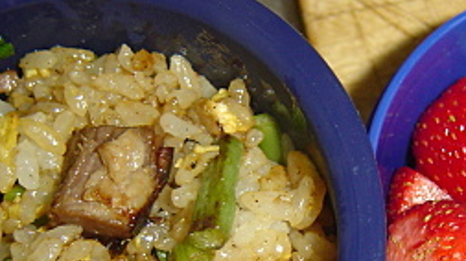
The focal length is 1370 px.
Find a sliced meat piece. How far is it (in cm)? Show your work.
Location: (111, 181)
Edge pixels: (74, 223), (153, 131)
Size in the image = sqrt((153 - 74)^2 + (223 - 131)^2) = 121 px
Real size ≈ 2.1 cm
Depth = focal length * real size / size in the image = 1370 * 2.1 / 121 = 23.8 cm
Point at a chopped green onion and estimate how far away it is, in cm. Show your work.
Location: (220, 188)
Edge pixels: (209, 228), (233, 136)
Size in the image = sqrt((233 - 209)^2 + (228 - 136)^2) = 95 px
Real size ≈ 1.6 cm
Depth = focal length * real size / size in the image = 1370 * 1.6 / 95 = 23.1 cm
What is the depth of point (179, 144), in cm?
24.5
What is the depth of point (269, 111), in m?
0.247
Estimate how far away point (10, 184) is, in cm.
24.0
